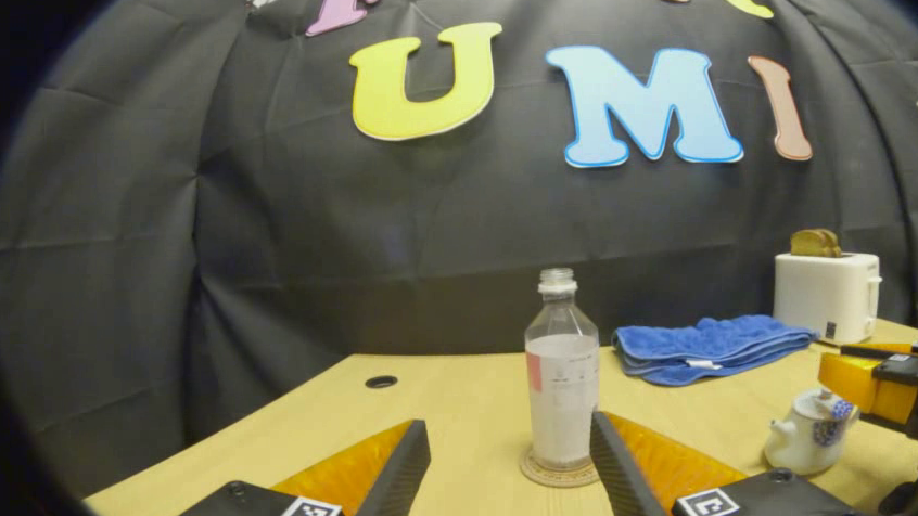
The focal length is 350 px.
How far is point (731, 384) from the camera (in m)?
0.377
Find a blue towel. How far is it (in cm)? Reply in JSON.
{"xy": [719, 348], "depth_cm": 44.9}
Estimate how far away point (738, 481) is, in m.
0.062
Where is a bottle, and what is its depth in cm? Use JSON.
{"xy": [561, 334], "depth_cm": 26.9}
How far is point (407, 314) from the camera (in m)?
0.628
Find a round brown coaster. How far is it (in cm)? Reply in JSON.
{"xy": [561, 478], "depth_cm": 26.0}
